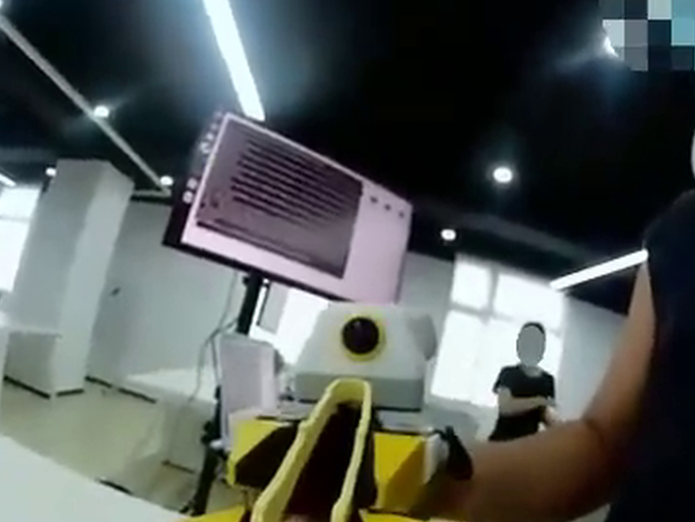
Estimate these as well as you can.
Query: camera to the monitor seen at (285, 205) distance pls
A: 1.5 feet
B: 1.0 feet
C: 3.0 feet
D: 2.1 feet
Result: C
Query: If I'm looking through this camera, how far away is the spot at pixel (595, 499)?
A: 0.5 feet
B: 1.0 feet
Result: B
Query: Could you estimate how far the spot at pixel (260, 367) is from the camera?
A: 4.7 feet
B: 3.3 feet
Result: B
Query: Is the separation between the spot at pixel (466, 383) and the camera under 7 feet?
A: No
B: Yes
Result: A
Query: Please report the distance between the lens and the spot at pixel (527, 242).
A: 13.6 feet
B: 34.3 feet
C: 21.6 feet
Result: A
